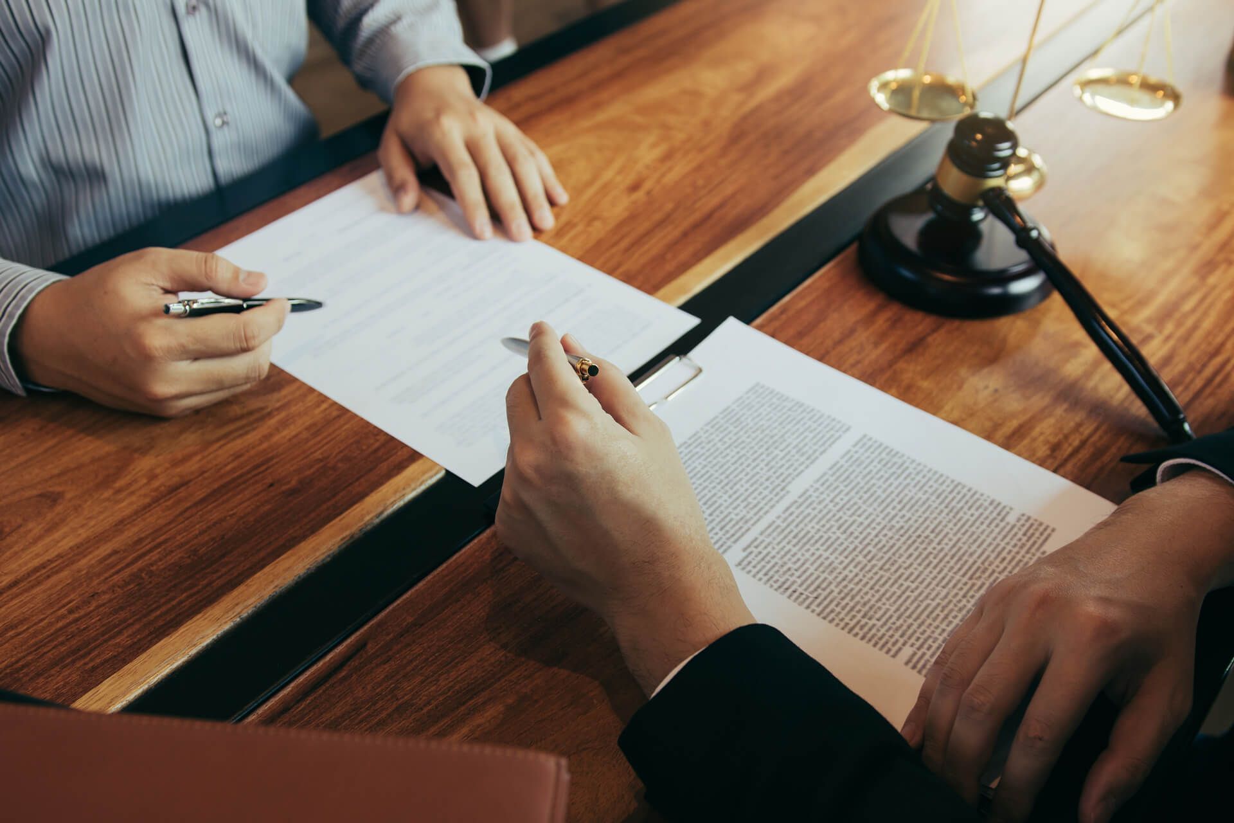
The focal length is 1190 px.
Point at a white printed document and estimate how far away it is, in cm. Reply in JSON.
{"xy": [433, 316], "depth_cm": 81.2}
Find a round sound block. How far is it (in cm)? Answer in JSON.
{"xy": [949, 260], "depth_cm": 82.1}
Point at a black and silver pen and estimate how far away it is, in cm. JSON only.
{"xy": [231, 306], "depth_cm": 75.0}
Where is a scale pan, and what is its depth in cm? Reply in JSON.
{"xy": [922, 95], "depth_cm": 85.4}
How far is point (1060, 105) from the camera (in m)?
1.05
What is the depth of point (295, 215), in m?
0.91
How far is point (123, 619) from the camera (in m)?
0.64
